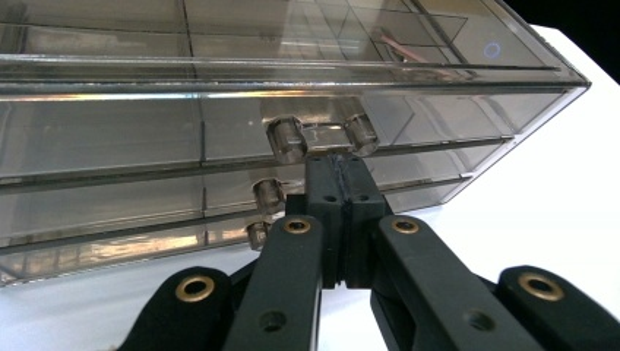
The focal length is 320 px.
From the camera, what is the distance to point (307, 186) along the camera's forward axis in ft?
0.298

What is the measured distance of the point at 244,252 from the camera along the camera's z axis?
16.0 centimetres

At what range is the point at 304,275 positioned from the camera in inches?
2.38

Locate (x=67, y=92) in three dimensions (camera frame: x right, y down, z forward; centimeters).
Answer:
(-5.1, -1.8, 6.7)

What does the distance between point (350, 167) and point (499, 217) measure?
17.3 cm

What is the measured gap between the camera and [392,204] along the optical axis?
17.9 cm

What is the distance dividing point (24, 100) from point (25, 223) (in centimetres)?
5.3

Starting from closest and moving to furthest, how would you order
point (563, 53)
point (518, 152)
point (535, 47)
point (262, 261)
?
point (262, 261) → point (535, 47) → point (518, 152) → point (563, 53)

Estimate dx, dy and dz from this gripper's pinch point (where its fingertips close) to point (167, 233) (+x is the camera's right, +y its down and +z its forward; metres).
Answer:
(-0.068, 0.021, 0.018)

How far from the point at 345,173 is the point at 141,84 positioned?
2.31 inches

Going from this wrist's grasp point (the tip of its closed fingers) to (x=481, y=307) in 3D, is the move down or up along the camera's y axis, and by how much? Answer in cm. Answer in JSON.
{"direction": "down", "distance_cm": 2.0}

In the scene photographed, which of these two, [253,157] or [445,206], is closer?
[253,157]

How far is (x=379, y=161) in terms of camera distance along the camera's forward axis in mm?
130

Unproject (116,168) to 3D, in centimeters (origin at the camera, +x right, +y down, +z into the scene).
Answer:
(-5.6, -0.2, 9.1)

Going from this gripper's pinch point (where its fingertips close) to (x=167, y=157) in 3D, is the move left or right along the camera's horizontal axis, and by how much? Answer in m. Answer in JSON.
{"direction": "left", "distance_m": 0.052}

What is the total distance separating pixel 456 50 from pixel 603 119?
0.944ft

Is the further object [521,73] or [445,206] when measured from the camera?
[445,206]

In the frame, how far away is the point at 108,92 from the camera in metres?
0.069

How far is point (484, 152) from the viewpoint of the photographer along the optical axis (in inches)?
6.19

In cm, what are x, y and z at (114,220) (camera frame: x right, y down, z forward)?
(-6.9, 1.6, 11.1)

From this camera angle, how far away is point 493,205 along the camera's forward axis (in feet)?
0.739

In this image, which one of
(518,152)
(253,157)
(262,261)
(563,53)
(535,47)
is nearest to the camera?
(262,261)

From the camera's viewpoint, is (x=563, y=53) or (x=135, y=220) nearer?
(x=135, y=220)

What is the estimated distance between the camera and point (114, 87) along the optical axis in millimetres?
69

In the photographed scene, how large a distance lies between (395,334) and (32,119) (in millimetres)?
94

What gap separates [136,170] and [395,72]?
8.4 centimetres

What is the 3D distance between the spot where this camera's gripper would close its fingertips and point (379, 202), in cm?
3.0
